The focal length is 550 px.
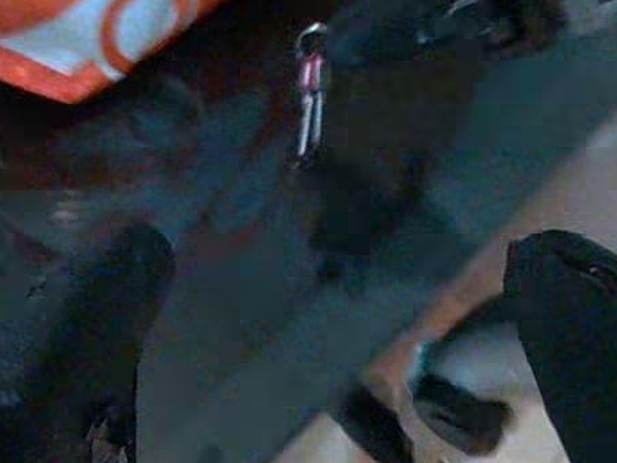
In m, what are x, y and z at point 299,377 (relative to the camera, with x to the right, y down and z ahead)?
(-0.004, 0.063, 0.235)

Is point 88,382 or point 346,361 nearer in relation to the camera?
point 88,382

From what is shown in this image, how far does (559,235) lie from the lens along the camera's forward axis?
0.305ft

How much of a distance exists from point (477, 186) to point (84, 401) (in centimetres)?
25.5

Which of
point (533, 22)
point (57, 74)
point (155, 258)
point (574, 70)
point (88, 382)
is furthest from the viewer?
point (574, 70)

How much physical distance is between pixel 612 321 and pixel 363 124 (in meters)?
0.232

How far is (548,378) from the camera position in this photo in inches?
3.40

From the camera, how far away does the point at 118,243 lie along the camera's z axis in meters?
0.085

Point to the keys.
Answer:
[311,108]

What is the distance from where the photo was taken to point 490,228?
0.280m

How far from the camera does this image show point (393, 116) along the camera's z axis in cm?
30.1

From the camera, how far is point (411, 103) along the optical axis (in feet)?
1.005

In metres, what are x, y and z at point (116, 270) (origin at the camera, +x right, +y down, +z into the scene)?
(-0.028, 0.006, 0.080)

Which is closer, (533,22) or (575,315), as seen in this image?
(575,315)

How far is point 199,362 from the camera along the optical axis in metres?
0.232

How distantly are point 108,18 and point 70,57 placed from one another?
28 millimetres

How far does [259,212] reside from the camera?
266mm

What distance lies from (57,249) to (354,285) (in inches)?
5.50
